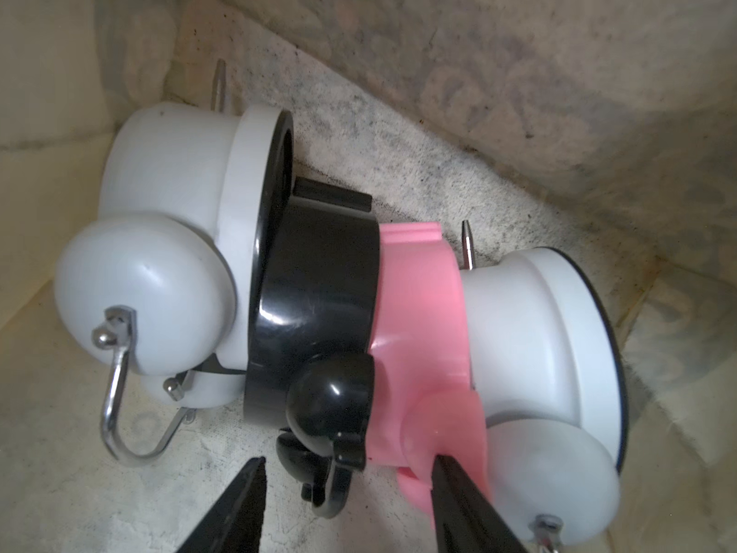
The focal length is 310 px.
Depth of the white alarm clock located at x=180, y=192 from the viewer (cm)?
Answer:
It's 9.9 cm away.
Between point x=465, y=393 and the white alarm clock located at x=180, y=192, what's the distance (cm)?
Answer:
I get 11.3 cm.
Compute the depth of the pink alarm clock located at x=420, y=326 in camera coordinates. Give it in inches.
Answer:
The depth is 4.4 in.
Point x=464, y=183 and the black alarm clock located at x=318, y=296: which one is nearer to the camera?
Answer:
The black alarm clock located at x=318, y=296 sits closer.
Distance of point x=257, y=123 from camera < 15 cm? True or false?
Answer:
True.
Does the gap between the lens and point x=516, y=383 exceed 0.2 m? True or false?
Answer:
False.
